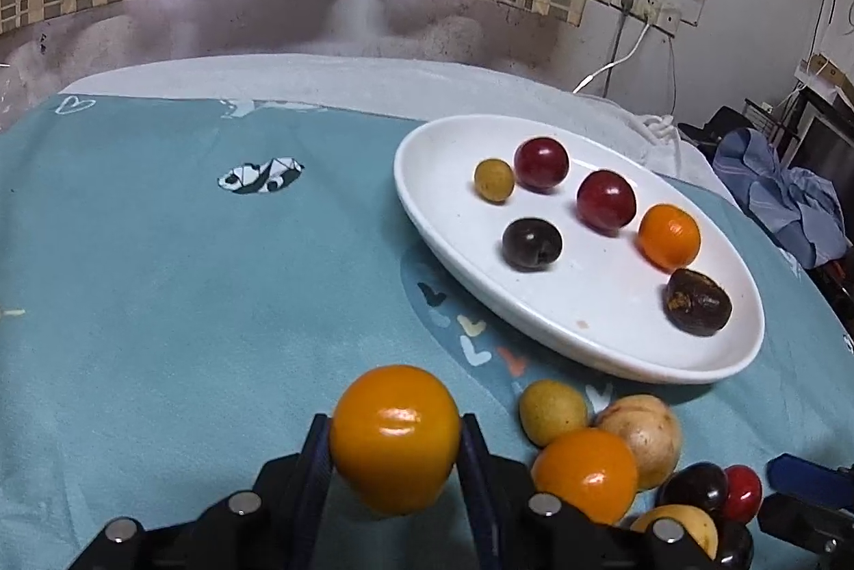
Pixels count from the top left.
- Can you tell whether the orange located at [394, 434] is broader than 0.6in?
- Yes
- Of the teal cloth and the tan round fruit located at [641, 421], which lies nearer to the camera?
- The tan round fruit
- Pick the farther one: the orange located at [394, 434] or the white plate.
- The white plate
